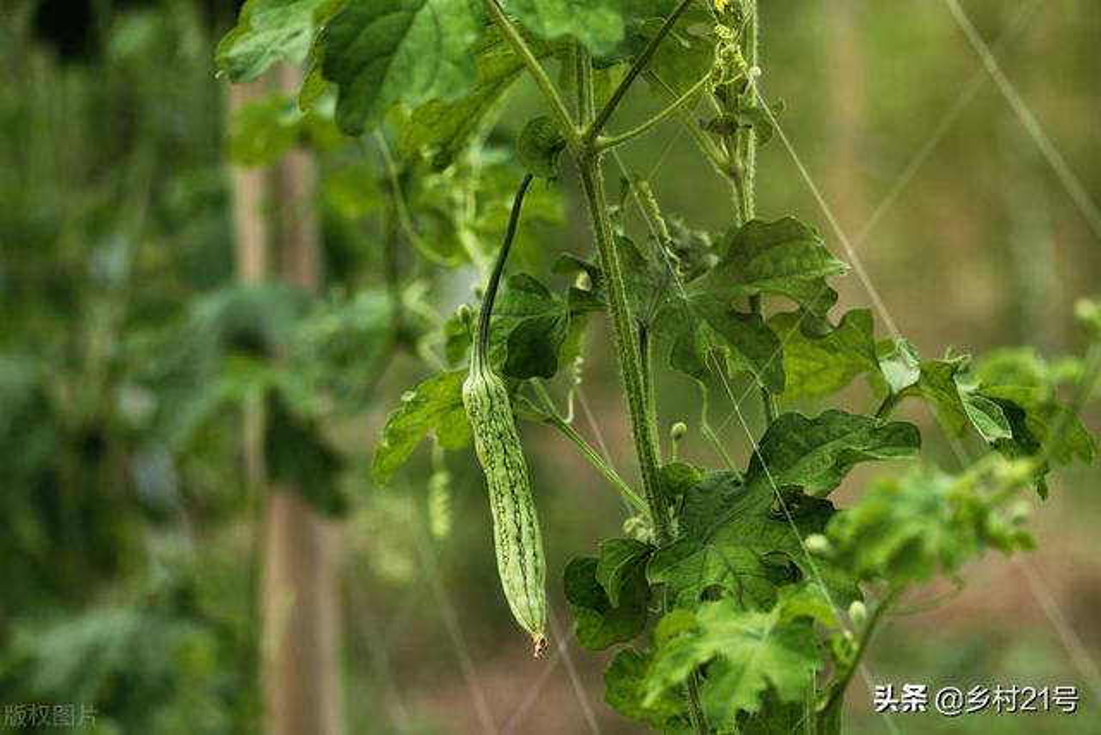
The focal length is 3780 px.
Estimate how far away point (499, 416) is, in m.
2.06
